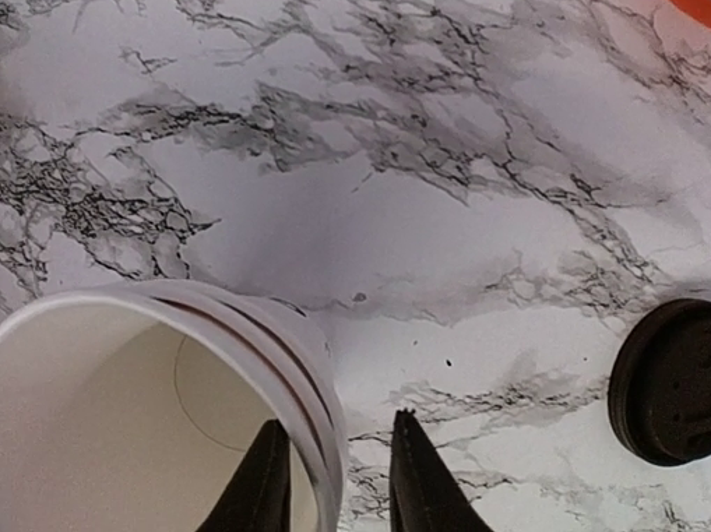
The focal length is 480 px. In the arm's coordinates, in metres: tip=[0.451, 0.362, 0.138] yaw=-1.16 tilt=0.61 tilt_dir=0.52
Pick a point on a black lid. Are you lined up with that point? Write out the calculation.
Black lid: at (683, 370)
Spot straight below the gripper: (340, 440)
Offset right in the picture ~ 0.159 m
Offset up in the picture ~ -0.021 m, ignoring height (the point only appears above the landing spot because of the viewpoint)
Picture right, in the arm's axes = (cos(yaw), sin(yaw)) = (cos(-1.16), sin(-1.16)) = (0.399, -0.917)
Picture up, in the arm's axes = (-sin(yaw), cos(yaw)) = (0.917, 0.399)
Move = offset right * picture right + offset up * picture up = 0.159 * (0.399, -0.917) + (-0.021) * (0.917, 0.399) = (0.044, -0.154) m
Goal = tip + move = (0.451, 0.362) + (0.044, -0.154) = (0.495, 0.208) m
Length of the move = sqrt(0.044**2 + (-0.154)**2) = 0.160 m
Lined up (within 0.02 m)? 0.160 >= 0.02, so no
